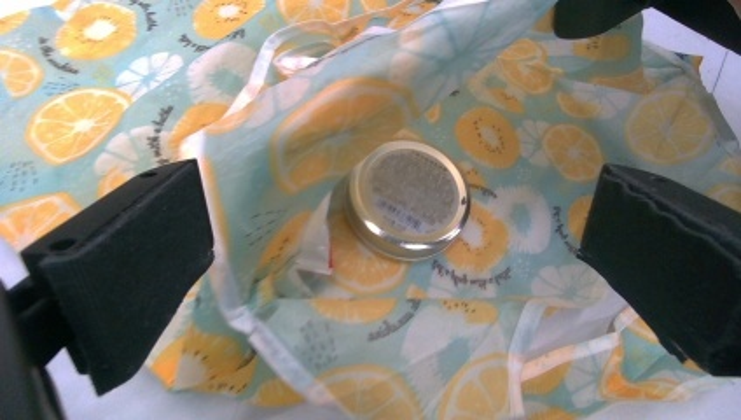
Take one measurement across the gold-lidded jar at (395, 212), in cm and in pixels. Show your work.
Real size: about 6.8 cm
Endpoints: (366, 242), (449, 159)
Size in the image = sqrt((449 - 366)^2 + (242 - 159)^2) = 117 px
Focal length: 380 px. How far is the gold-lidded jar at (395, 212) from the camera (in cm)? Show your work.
Depth = focal length * real size / size in the image = 380 * 6.8 / 117 = 22.1 cm
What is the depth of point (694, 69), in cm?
24.6
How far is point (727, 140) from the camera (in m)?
0.240
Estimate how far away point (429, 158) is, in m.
0.217
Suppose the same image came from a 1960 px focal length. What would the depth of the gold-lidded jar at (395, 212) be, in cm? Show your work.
Depth = focal length * real size / size in the image = 1960 * 6.8 / 117 = 113.9 cm
